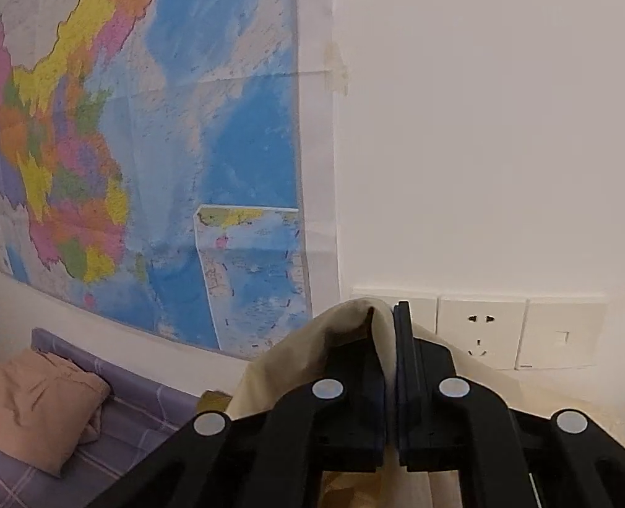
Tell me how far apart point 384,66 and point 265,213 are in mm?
188

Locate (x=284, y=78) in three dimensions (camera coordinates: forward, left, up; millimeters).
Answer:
(333, 31, 162)

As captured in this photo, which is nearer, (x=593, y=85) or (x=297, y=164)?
(x=593, y=85)

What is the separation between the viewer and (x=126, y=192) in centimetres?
45.5

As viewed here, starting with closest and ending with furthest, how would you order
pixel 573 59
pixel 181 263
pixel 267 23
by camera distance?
pixel 573 59
pixel 267 23
pixel 181 263

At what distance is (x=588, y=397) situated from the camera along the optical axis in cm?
34.3

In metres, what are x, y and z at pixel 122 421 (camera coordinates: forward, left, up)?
(0.551, 0.334, -0.283)

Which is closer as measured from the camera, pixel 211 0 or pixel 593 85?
pixel 593 85

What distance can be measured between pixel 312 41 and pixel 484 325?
12.56 inches

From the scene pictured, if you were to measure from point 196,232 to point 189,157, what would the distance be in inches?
3.46

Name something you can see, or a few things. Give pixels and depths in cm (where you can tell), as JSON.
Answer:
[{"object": "cream garment", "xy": [365, 320]}, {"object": "pink pillow", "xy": [36, 405]}, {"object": "coloured wall map", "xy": [135, 115], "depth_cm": 40.6}]

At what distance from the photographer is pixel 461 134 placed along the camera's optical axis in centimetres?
29.8

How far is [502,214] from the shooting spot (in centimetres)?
31.0

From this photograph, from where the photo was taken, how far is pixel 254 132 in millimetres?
363

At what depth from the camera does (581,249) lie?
29.3cm

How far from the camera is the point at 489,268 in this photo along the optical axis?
33.3 centimetres

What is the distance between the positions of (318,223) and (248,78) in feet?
0.528

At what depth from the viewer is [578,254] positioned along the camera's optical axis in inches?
11.65
